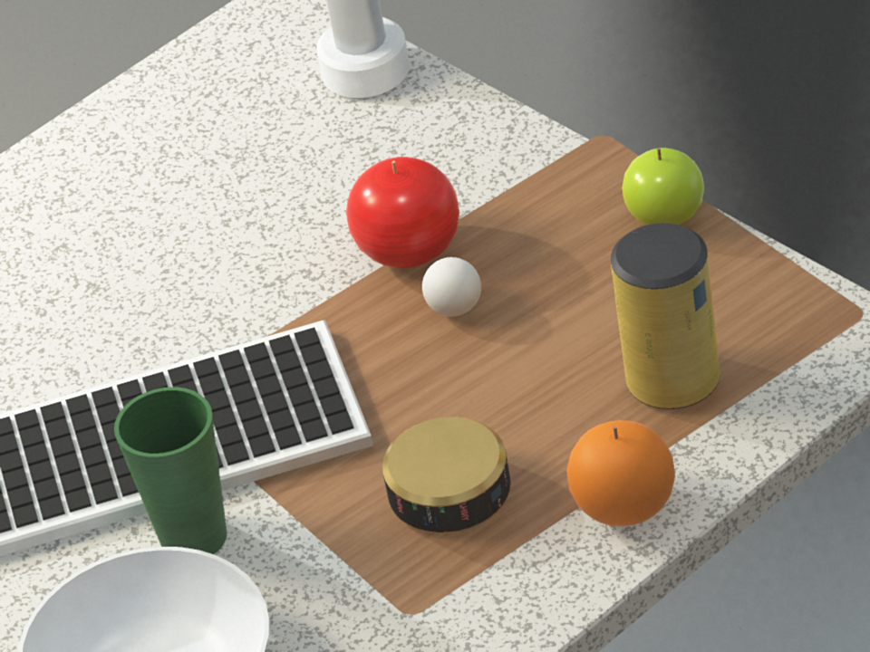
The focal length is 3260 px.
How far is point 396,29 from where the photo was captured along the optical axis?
8.466 feet

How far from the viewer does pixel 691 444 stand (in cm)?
224.6

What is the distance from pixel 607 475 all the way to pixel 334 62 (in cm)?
54.5

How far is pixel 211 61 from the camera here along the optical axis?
103.96 inches

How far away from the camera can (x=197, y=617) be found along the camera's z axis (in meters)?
2.174

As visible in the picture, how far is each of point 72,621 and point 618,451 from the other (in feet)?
1.247

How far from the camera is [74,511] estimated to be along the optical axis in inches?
88.91

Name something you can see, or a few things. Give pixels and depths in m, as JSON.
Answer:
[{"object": "cup", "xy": [175, 466], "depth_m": 2.154}, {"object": "ball", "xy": [451, 286], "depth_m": 2.345}]

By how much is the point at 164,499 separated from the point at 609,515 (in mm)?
297

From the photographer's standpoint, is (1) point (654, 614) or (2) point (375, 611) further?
(1) point (654, 614)

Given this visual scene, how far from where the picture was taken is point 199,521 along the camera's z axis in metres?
2.200

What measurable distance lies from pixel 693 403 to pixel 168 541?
0.376m

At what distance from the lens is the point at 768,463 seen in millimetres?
2223

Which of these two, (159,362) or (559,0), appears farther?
(559,0)

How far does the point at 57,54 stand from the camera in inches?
147.74

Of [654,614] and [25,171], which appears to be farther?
[654,614]

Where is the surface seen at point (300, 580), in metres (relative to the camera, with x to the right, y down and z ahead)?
(-0.091, 0.171, 2.201)

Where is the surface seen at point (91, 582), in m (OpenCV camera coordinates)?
(-0.229, 0.171, 2.176)
